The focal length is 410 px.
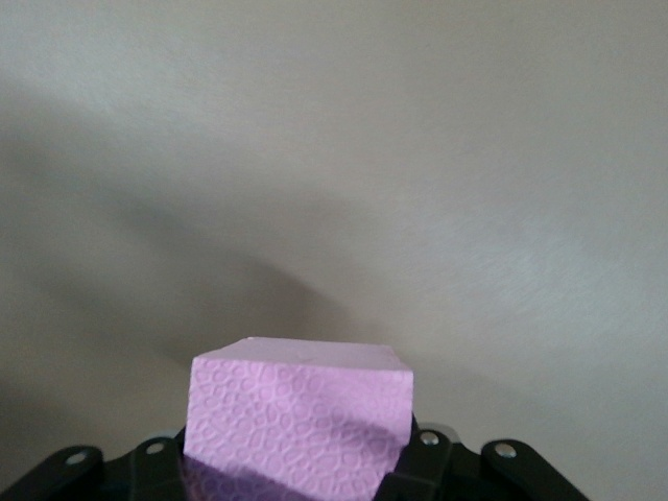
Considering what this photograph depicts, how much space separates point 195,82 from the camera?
0.240 m

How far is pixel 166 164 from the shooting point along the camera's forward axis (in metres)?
0.244

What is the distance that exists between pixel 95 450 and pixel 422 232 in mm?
182

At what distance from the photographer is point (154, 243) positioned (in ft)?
0.809

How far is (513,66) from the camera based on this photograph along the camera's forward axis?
22.6 centimetres

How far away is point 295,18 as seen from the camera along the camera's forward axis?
0.769 ft

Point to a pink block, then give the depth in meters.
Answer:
(297, 419), 0.105 meters

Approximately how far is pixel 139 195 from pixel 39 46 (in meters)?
0.111

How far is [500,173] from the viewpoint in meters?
0.229

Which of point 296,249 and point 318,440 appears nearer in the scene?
point 318,440

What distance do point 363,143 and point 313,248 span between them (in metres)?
0.068

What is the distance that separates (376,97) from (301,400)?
18.3cm

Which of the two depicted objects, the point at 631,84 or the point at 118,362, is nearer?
the point at 631,84

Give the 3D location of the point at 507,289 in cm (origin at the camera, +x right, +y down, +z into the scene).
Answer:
(9.9, 2.2, 23.2)

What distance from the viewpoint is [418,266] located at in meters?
0.235

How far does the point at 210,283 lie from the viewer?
0.804 feet

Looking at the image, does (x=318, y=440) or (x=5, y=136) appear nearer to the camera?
(x=318, y=440)

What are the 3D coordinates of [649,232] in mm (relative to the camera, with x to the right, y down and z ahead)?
(176, -11, 225)
